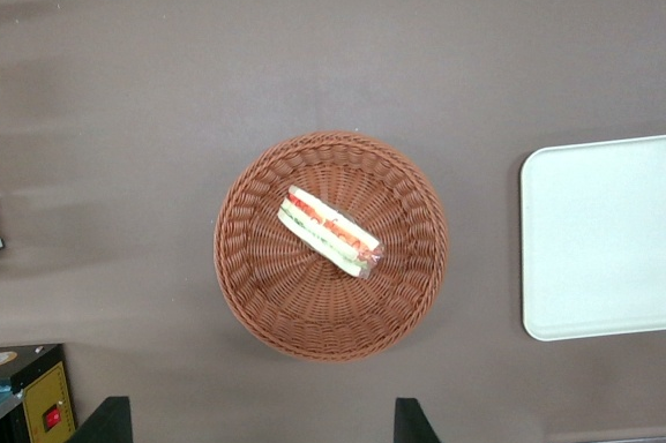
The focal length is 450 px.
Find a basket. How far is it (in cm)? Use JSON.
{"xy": [274, 290], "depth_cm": 61.4}
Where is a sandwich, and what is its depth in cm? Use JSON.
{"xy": [329, 233], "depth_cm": 51.3}
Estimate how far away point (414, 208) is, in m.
0.569
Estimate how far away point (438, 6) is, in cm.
55.7
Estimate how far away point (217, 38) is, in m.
0.569
